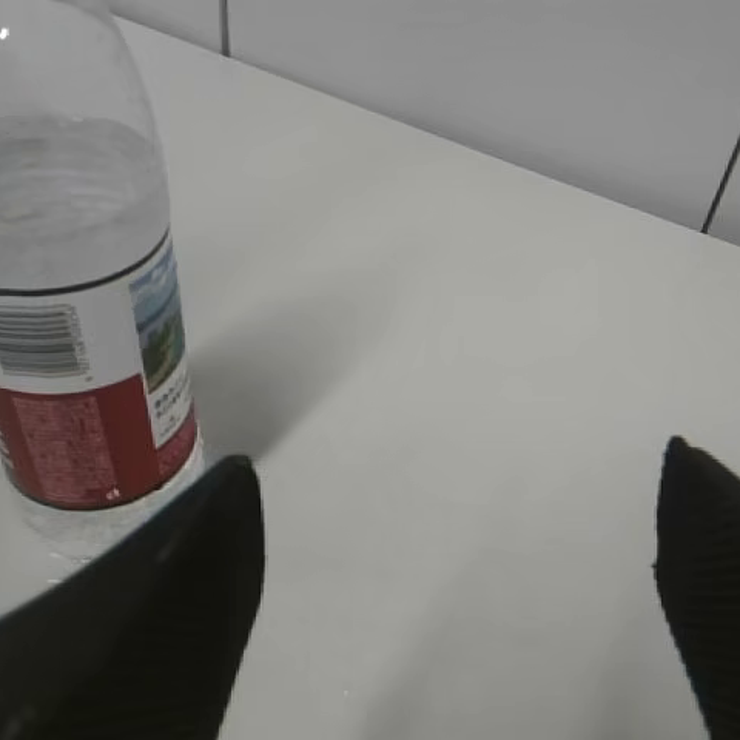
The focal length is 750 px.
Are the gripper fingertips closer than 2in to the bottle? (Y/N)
N.
